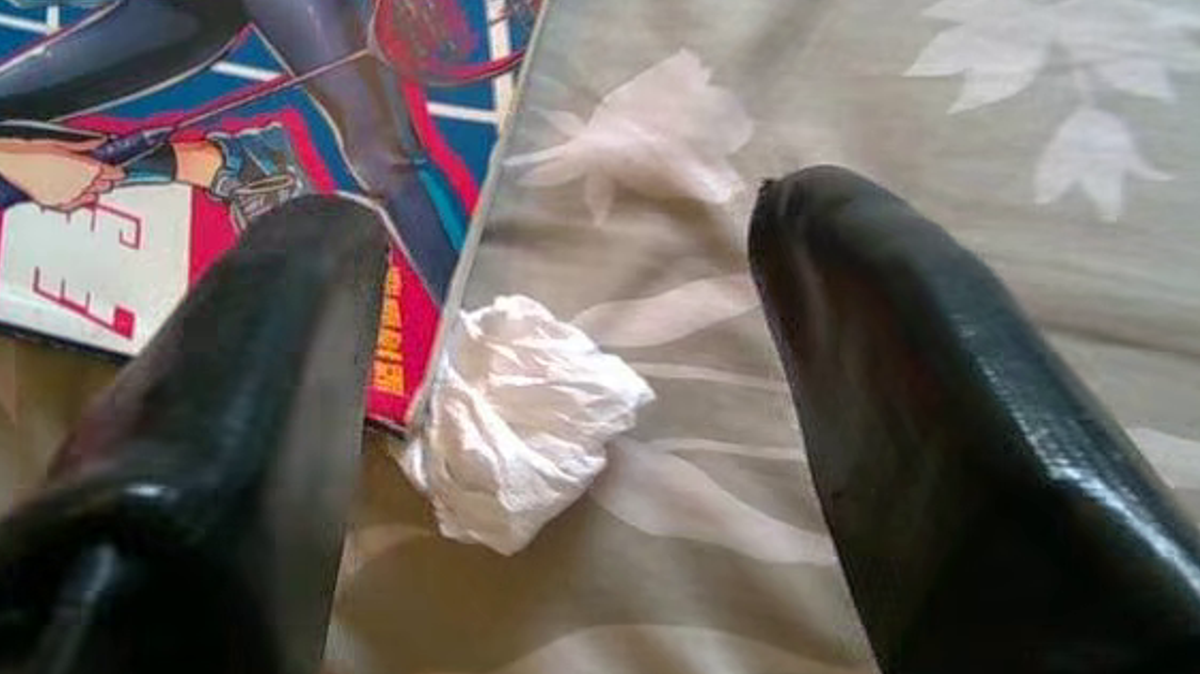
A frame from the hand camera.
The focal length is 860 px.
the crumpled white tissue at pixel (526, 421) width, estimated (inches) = 1.6
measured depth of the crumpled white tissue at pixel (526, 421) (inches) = 7.3
